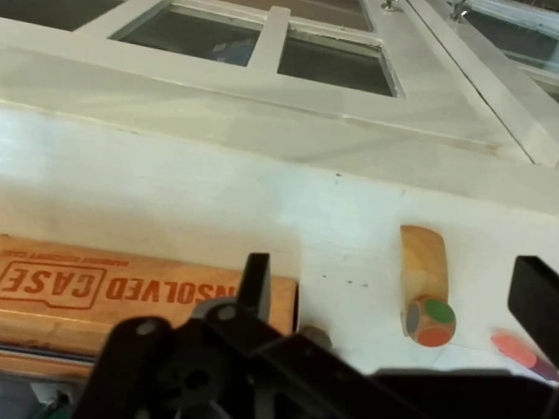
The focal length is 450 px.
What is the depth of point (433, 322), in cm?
22.5
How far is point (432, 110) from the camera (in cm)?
37.1
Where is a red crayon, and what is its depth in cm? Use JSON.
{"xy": [512, 348], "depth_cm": 29.0}
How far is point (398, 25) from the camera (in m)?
0.631
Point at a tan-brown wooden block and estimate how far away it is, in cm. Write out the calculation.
Location: (425, 260)
Opposite edges: (425, 227), (429, 346)
Size in the image = √((429 − 425)² + (346 − 227)²) = 119 px
Physical size ≈ 6.2 cm
Depth = focal length × physical size ÷ size in the image = 450 × 6.2 ÷ 119 = 23.4 cm
